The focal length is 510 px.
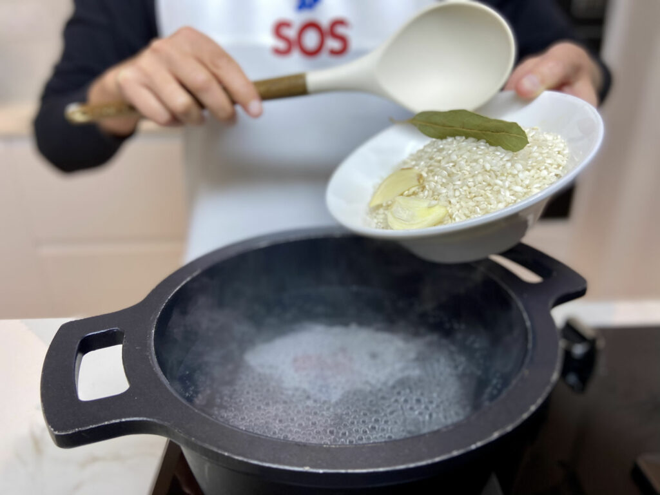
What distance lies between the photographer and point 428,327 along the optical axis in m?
0.52

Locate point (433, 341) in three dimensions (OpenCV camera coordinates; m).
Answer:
(0.10, 0.09, 0.51)

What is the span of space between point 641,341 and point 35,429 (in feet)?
2.27

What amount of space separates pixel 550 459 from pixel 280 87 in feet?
1.46

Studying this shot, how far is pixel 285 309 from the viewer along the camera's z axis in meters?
0.53

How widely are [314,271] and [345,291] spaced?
0.14ft

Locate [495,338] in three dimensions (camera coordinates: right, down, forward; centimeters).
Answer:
(15, 8, 45)

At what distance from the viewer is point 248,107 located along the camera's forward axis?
50 centimetres

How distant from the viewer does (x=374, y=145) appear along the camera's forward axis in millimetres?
502

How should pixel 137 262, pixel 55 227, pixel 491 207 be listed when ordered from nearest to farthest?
pixel 491 207, pixel 137 262, pixel 55 227

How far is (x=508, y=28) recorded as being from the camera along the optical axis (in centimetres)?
46

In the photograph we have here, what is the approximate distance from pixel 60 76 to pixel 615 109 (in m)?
1.32

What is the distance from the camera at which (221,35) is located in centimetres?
77

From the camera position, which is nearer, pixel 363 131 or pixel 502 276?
pixel 502 276

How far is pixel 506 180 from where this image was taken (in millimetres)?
379

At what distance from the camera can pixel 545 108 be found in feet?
1.41

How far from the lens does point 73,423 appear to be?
0.28 m

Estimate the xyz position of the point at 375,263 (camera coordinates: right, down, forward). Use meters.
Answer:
(0.05, 0.02, 0.53)

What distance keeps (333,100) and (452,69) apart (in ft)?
1.01

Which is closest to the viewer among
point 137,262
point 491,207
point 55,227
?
point 491,207

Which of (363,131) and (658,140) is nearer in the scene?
(363,131)

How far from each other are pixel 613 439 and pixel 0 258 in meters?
0.63

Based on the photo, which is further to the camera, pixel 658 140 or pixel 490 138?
pixel 658 140
